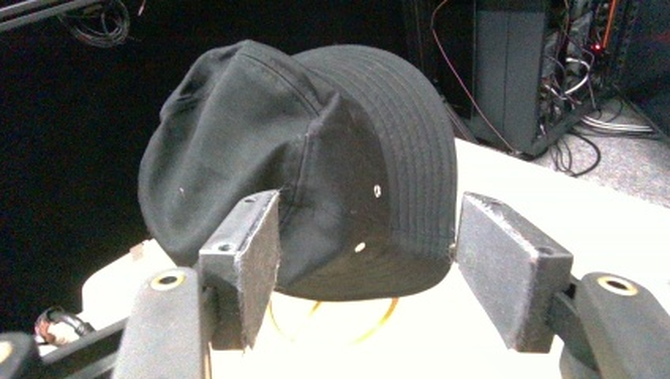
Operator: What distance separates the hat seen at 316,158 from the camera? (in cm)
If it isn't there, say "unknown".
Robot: 21.6 centimeters
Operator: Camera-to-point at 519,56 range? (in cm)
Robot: 120.3 centimeters
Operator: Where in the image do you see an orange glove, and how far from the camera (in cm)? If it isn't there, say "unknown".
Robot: unknown
